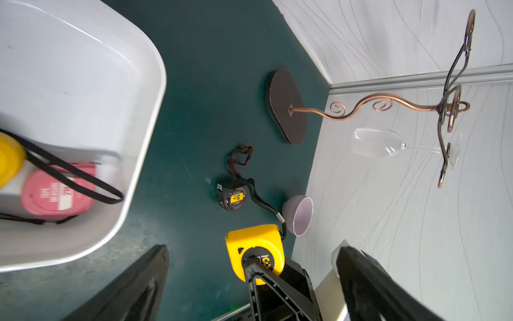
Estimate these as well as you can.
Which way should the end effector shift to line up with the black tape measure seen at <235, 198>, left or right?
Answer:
The black tape measure seen at <235, 198>? left.
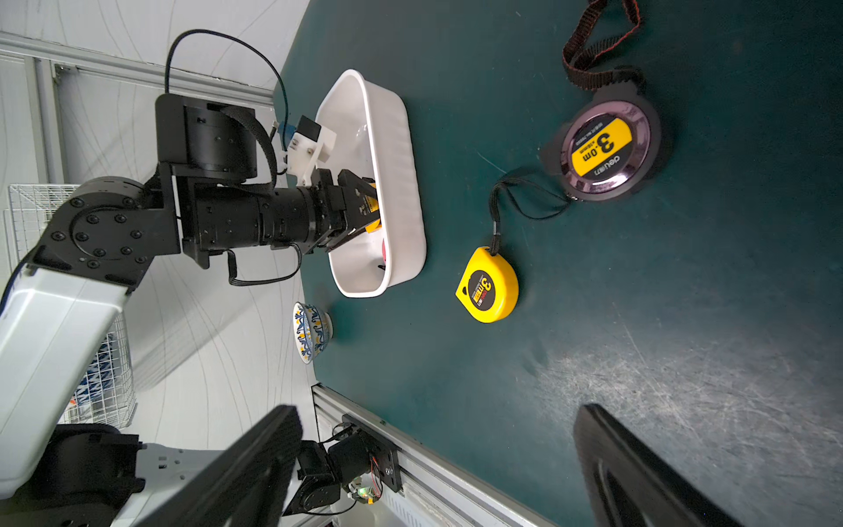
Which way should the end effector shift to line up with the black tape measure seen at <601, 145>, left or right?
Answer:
The black tape measure seen at <601, 145>? right.
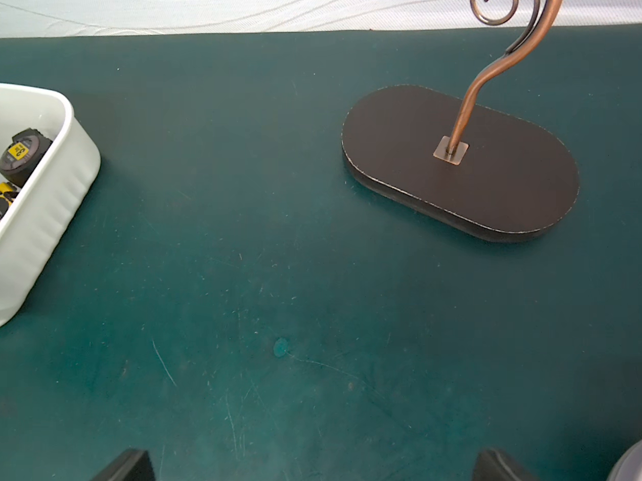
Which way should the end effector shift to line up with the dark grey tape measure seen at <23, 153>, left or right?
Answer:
The dark grey tape measure seen at <23, 153>? left.
